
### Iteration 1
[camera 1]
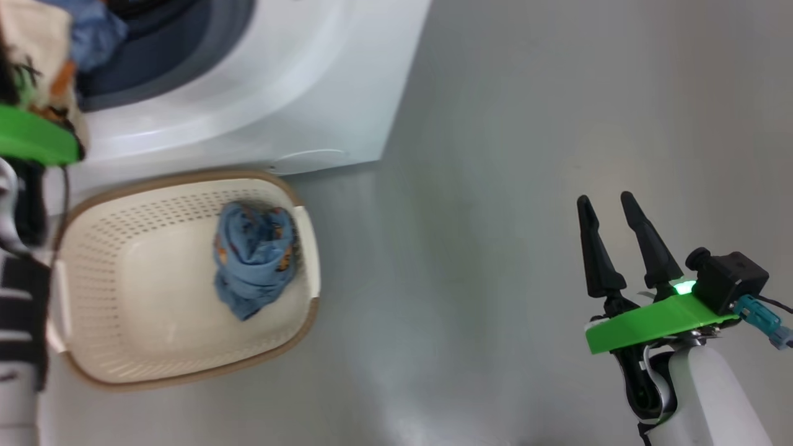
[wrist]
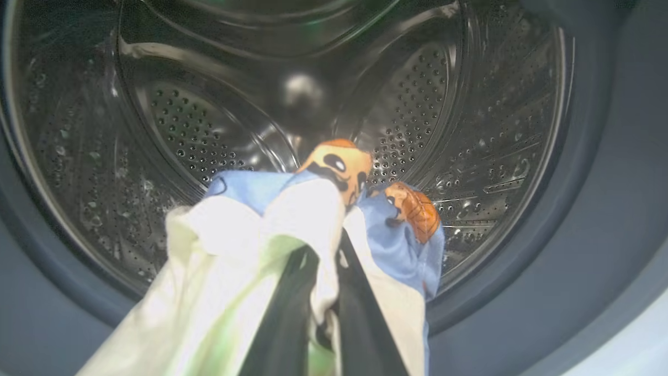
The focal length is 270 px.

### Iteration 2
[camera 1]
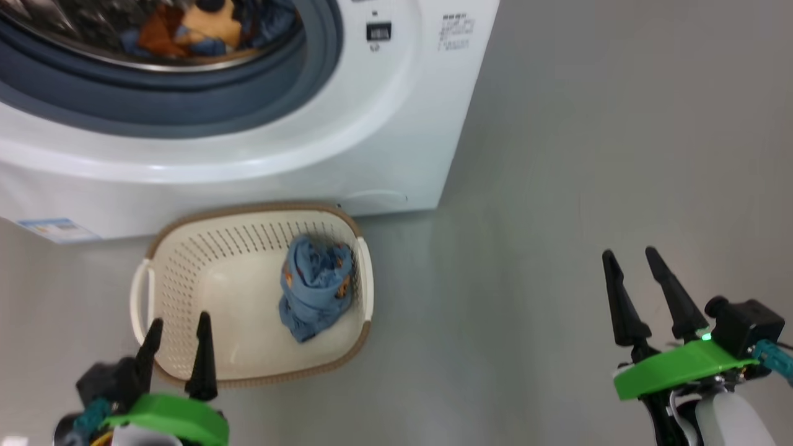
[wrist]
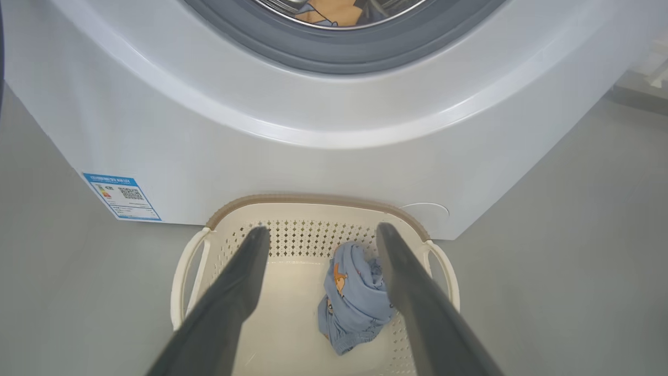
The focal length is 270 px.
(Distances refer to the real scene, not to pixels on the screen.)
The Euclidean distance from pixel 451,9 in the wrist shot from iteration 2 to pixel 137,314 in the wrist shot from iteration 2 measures 49.1 cm.
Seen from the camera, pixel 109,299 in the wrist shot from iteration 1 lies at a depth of 18.2 cm.
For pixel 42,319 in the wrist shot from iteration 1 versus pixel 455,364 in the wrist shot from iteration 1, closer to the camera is pixel 42,319 in the wrist shot from iteration 1.
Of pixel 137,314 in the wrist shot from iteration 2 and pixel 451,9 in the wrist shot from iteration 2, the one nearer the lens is pixel 451,9 in the wrist shot from iteration 2.
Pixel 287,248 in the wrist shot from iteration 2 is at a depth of 41.7 cm.
